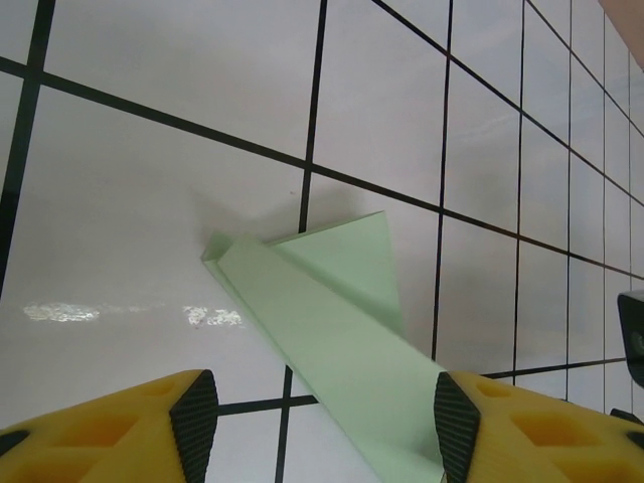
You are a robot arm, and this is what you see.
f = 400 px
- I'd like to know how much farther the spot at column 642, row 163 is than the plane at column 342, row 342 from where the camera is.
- Approx. 376 mm
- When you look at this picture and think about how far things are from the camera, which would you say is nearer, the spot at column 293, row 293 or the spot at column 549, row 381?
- The spot at column 293, row 293
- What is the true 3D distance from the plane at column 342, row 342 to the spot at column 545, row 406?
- Approx. 105 mm
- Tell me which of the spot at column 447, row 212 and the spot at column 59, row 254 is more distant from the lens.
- The spot at column 447, row 212
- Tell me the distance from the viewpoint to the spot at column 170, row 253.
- Approx. 135 mm
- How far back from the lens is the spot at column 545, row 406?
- Approx. 72 mm
